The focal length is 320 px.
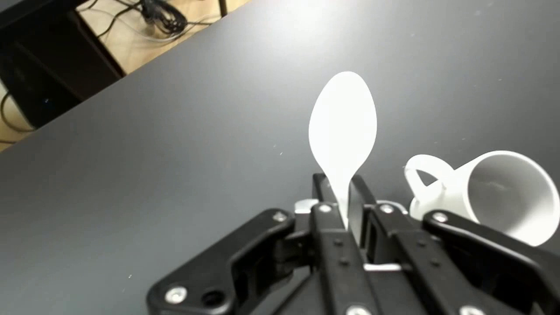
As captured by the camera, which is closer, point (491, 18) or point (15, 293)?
point (15, 293)

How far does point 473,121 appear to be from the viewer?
0.439 meters

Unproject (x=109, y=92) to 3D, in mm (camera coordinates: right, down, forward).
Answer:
(-228, -88, 425)

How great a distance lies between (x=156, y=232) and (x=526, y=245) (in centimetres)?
36.1

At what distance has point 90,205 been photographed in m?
0.383

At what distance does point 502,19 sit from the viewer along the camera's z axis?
19.21 inches

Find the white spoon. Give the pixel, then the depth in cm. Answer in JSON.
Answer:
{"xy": [344, 122], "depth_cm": 16.1}

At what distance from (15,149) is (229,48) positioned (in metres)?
0.298

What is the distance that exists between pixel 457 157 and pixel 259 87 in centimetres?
28.0

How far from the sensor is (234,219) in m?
0.388

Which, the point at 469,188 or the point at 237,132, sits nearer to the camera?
the point at 469,188

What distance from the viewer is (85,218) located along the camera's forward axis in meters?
0.379

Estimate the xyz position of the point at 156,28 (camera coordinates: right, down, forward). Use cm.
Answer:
(-58.7, -61.2, 149.9)

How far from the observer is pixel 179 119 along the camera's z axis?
1.376ft

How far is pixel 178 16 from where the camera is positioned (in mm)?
1454

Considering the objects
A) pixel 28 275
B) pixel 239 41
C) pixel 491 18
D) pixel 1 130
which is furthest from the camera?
pixel 1 130

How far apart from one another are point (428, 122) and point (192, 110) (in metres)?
0.318

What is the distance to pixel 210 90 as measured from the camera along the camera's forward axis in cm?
43.3
